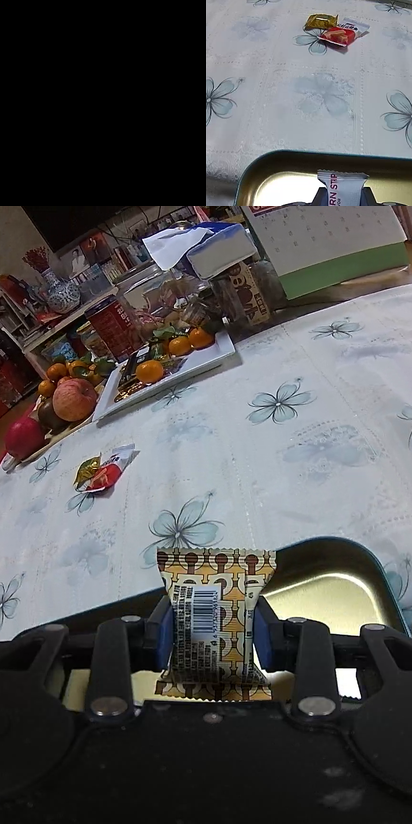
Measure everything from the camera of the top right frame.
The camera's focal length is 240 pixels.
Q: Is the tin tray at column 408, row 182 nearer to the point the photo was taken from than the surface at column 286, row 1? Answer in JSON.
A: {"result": true}
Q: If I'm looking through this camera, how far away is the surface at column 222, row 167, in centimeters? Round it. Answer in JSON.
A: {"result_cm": 23}
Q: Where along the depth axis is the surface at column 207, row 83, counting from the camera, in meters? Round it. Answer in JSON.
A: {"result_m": 0.30}
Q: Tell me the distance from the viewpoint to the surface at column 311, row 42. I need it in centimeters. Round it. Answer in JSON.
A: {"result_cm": 35}
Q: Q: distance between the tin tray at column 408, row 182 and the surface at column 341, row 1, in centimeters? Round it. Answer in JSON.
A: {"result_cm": 35}
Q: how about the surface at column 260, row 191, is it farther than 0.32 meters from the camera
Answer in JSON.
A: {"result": false}
